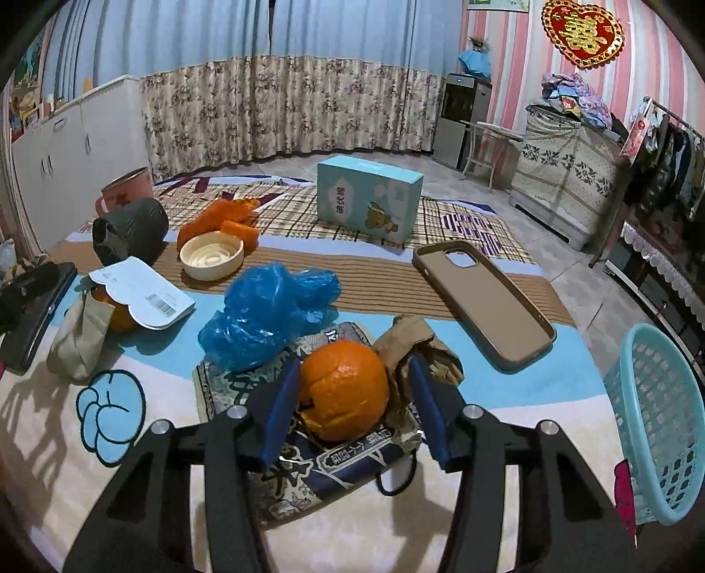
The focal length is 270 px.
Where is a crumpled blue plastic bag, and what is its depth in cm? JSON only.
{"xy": [263, 316], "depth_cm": 13.0}
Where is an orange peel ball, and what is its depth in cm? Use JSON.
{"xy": [343, 387], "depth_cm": 11.1}
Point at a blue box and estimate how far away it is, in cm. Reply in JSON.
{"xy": [367, 199], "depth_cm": 27.0}
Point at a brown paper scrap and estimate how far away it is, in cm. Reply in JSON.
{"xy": [401, 339], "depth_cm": 13.3}
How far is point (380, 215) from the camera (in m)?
0.274
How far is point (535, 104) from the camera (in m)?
1.316
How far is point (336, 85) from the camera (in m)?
1.911
